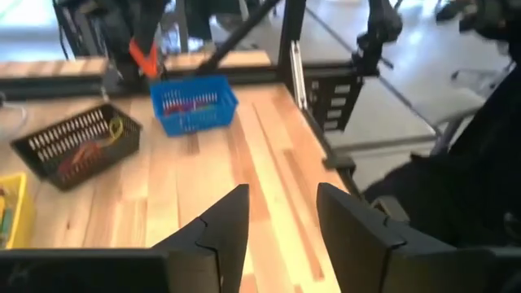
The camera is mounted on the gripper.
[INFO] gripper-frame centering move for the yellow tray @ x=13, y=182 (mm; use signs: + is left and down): 338, 103
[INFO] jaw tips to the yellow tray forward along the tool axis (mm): 210
